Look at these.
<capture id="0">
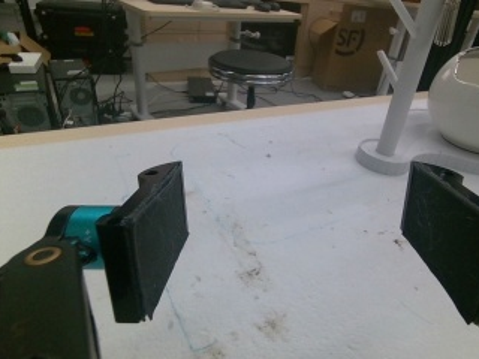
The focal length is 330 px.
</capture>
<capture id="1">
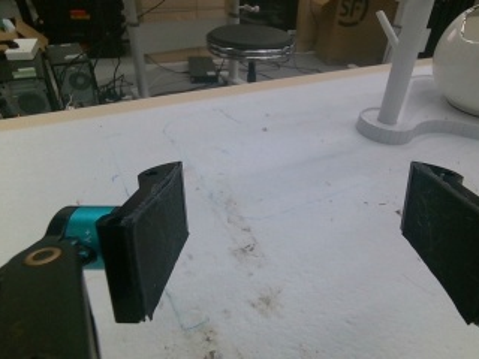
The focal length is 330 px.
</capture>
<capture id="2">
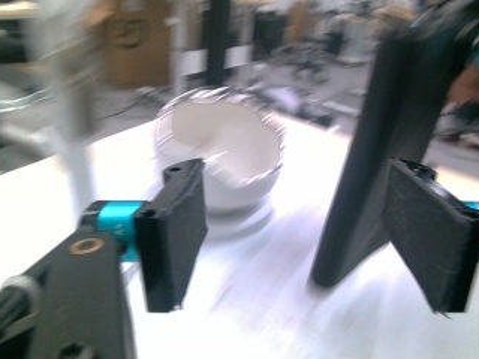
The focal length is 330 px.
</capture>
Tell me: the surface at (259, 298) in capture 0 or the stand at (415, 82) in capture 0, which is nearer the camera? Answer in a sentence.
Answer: I'd say the surface at (259, 298) in capture 0.
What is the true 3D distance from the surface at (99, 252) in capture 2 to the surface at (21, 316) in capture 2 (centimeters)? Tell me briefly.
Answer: Estimated: 1.9cm.
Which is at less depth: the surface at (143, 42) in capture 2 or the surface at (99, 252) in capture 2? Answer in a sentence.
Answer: The closer one is the surface at (99, 252) in capture 2.
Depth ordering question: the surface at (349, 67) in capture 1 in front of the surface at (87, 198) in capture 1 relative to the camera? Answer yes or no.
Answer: no
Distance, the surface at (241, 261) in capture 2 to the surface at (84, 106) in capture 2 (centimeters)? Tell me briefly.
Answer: Looks like 18.6cm.
